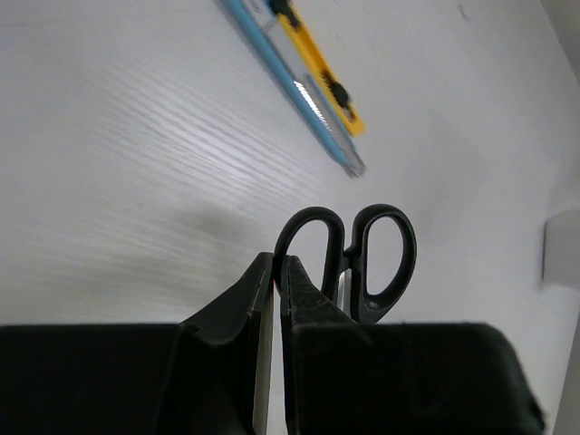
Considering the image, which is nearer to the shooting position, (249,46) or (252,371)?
(252,371)

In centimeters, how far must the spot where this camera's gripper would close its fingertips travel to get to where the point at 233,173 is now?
6.7

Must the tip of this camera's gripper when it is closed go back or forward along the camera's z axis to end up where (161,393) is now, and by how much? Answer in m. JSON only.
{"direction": "back", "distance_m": 0.116}

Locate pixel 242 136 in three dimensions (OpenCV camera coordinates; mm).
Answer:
(-28, -47, 195)

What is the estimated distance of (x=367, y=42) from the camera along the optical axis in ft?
0.81

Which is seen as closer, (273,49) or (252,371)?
(252,371)

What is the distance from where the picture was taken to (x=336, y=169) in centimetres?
24.0

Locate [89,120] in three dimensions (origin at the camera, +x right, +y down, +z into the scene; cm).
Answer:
(-8.7, -4.3, 15.0)

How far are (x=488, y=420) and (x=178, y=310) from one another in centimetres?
17.4

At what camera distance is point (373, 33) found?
24.8cm

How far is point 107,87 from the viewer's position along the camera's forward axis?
15.3 cm

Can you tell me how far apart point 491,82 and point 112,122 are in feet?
1.18

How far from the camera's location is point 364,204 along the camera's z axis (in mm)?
261

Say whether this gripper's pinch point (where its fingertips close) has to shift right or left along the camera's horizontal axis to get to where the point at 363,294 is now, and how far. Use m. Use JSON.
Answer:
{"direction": "right", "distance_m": 0.038}

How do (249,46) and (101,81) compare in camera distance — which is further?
(249,46)

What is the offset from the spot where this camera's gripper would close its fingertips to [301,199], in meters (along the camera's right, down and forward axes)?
(0.011, -0.031, 0.075)

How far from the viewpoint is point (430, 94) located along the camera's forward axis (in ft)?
0.97

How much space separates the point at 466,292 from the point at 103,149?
357 mm

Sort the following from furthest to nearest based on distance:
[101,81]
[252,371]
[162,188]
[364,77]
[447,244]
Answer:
1. [447,244]
2. [364,77]
3. [162,188]
4. [101,81]
5. [252,371]

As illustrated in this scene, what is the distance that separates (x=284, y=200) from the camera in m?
0.22

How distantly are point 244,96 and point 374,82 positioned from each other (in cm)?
11.0

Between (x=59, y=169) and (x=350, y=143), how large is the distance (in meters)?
0.17

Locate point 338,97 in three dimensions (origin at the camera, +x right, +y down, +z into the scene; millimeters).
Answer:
(29, -79, 225)

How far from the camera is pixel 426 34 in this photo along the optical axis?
285mm

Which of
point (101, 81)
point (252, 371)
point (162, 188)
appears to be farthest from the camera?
point (162, 188)

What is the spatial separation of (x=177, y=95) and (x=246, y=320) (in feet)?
0.43

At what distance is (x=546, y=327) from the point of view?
0.54 m
